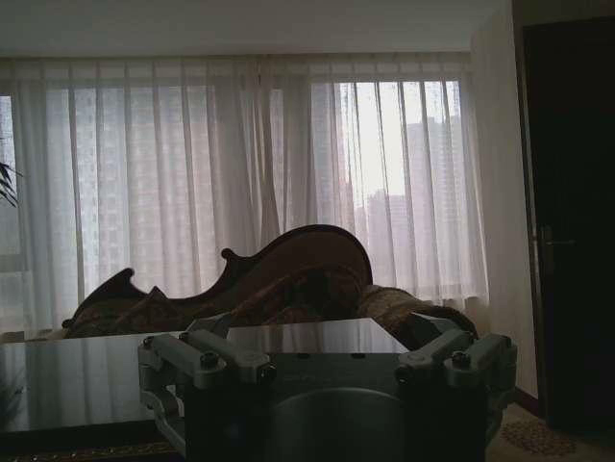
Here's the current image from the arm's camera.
From where the picture was taken, point [107, 61] is about 2.6 meters away.
Along the camera's viewing axis, point [228, 204] is 2.6 meters out.
From where the picture was taken, point [507, 132] is about 2.0 meters away.
The range offset of point [32, 37] beyond point [593, 197] is 0.4 meters.
The direct distance between point [228, 204] and point [107, 61] works out to 1.3 meters.
The distance of point [225, 219] from point [32, 37] is about 1.5 meters.
The Euclidean distance from point [507, 132] to point [593, 197] measures 0.5 meters.
Of point [225, 219] and point [565, 96], the more distant from the viewpoint is point [225, 219].
